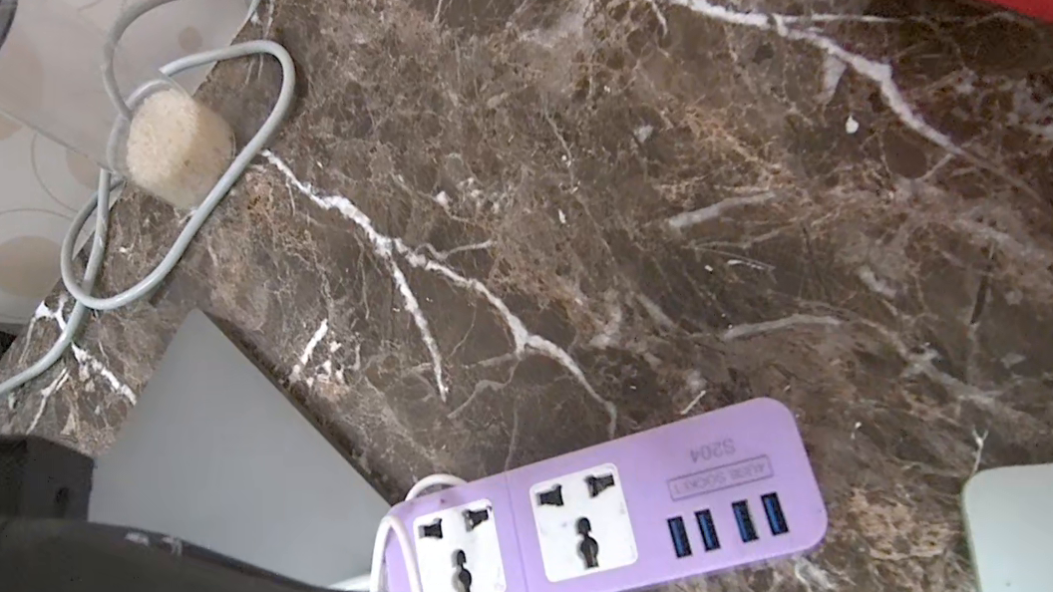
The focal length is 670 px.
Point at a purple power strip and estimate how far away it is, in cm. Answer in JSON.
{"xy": [686, 499], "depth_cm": 23.1}
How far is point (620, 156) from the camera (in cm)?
30.9
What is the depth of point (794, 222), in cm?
26.7
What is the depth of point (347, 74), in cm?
40.5
